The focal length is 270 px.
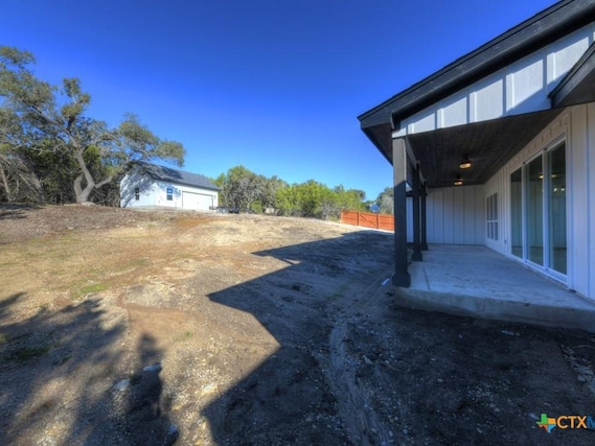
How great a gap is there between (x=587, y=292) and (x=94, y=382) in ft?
17.2

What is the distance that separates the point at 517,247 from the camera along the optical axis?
598cm

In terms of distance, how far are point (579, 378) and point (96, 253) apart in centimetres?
833

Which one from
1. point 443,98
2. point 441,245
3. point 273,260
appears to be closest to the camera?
point 443,98

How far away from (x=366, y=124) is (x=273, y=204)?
29.9 metres

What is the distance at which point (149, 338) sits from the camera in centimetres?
290

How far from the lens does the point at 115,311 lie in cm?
349

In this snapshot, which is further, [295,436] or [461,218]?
[461,218]

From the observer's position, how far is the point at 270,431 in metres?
1.75

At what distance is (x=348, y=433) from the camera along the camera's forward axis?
5.72 ft

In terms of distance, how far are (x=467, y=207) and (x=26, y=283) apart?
1240cm

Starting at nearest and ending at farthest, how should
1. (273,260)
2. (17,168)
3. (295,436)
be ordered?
(295,436)
(273,260)
(17,168)

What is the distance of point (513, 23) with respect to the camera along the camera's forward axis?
3.15 m

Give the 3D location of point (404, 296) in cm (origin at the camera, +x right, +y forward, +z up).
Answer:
(156, 394, -108)

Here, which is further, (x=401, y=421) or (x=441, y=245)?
(x=441, y=245)

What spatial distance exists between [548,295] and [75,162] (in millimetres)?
27489

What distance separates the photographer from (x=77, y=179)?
19794 mm

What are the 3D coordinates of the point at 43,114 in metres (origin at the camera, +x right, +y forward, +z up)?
(-16.21, 17.04, 6.93)

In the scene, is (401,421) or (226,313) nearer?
(401,421)

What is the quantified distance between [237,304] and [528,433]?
325 centimetres

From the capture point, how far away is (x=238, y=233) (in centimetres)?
1039

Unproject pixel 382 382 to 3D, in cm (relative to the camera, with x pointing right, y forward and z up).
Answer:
(71, 226, -135)

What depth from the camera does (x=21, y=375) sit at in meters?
2.28
